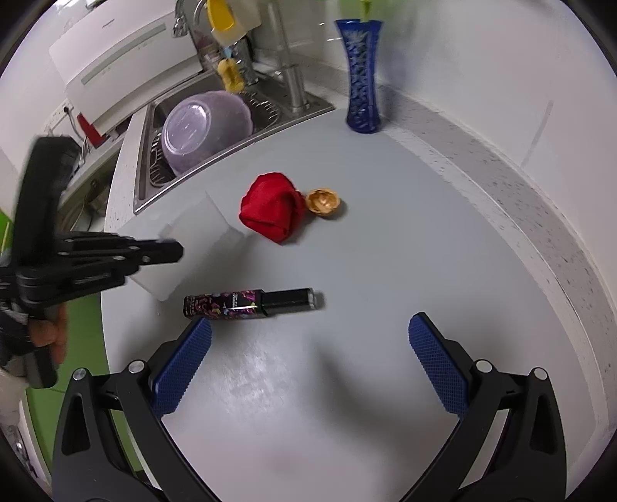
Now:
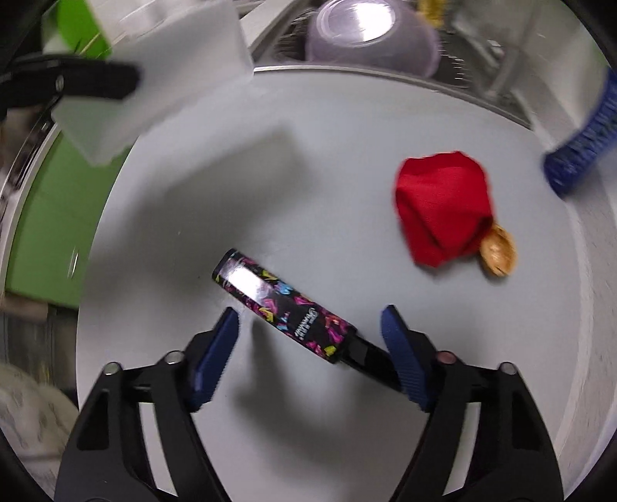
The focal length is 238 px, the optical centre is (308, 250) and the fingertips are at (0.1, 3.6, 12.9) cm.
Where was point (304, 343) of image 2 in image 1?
[240, 312]
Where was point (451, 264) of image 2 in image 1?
[302, 229]
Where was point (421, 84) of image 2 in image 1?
[245, 144]
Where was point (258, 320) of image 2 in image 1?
[217, 319]
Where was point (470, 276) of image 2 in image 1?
[318, 226]
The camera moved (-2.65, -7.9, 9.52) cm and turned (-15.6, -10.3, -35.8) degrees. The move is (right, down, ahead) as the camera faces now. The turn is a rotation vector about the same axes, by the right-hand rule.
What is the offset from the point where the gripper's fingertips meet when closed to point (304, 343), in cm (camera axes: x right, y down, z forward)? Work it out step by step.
Match in image 1: (240, 312)
Lens distortion: small
Without the rotation = (240, 312) rotated by (15.6, 10.3, 35.8) degrees = (280, 213)
Disparity in y = 213 - 343 = -130 px
Pixels from centre = 213 - 250 = -37 px
Depth = (focal length × move down - pixels from centre × move ahead) / disparity = (238 × (-7.9) - (-37) × 9.52) / (-130) = (-1880.2 - (-352.24)) / (-130) = -1527.96 / (-130) = 11.8 cm
Right of the camera ≈ -0.2 cm
Down from the camera ≈ 4.9 cm
From the fingertips = (right, down, depth) - fingertips = (-0.2, 4.9, 11.8) - (0.1, 3.6, 12.9) = (-0.3, 1.3, -1.1) cm
Between the fingers? yes
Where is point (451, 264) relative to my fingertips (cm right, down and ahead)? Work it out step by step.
Match in image 1: (302, 229)
Lens distortion: significant, but it mostly cancels in the depth
Without the rotation = (302, 229) rotated by (15.6, 10.3, 35.8) degrees = (379, 178)
Disparity in y = 178 - 264 = -86 px
Pixels from centre = 178 - 250 = -72 px
Depth = (focal length × move down - pixels from centre × move ahead) / disparity = (238 × (-7.9) - (-72) × 9.52) / (-86) = (-1880.2 - (-685.44)) / (-86) = -1194.76 / (-86) = 13.9 cm
Right of the camera ≈ 9.6 cm
Down from the camera ≈ 1.0 cm
From the fingertips = (right, down, depth) - fingertips = (9.6, 1.0, 13.9) - (0.1, 3.6, 12.9) = (9.5, -2.6, 1.0) cm
Between the fingers? no
